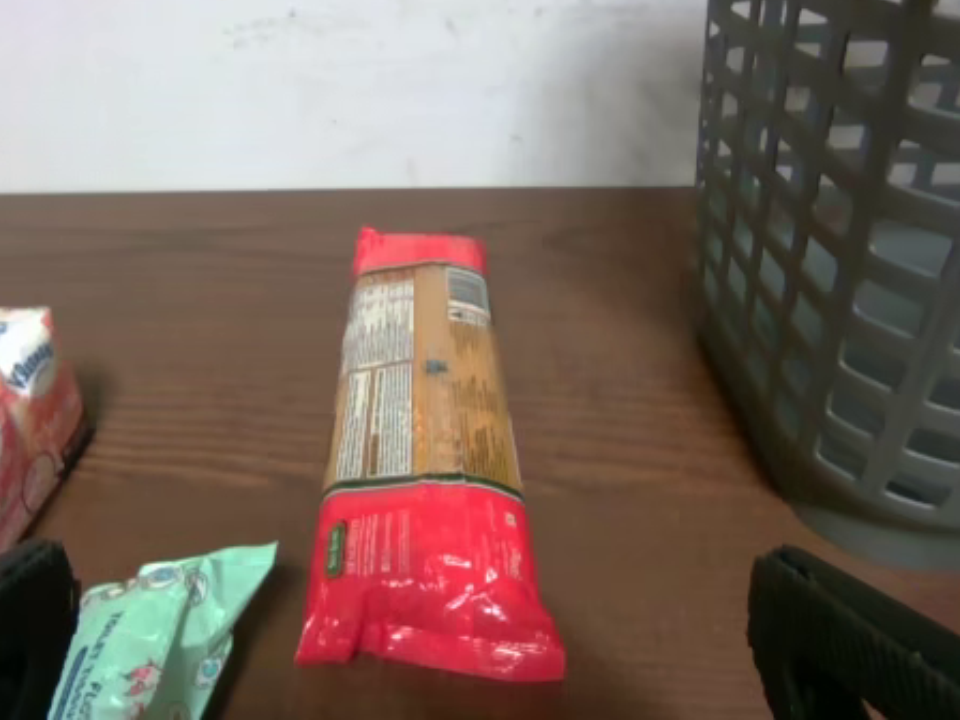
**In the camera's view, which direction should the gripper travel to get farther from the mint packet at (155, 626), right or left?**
right

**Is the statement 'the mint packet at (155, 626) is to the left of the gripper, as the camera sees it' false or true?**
true

